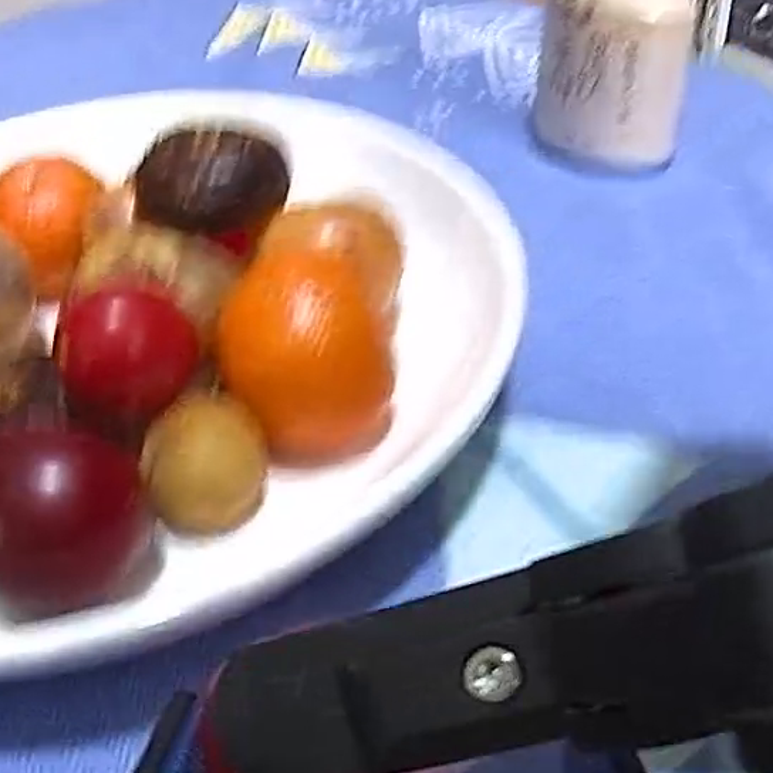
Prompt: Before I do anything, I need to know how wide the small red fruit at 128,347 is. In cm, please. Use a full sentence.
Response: The physical width of the small red fruit at 128,347 comes out to 3.0 centimeters.

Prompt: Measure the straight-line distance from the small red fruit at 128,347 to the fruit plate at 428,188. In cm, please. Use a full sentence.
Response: The 3D distance between the small red fruit at 128,347 and the fruit plate at 428,188 comes to 13.4 centimeters.

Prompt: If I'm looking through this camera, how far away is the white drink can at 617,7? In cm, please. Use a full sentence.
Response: The range from the camera to the white drink can at 617,7 is 29.4 centimeters.

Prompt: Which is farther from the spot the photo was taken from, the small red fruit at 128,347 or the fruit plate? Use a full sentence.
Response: Seen from the camera, of the small red fruit at 128,347 and the fruit plate the further one is the fruit plate.

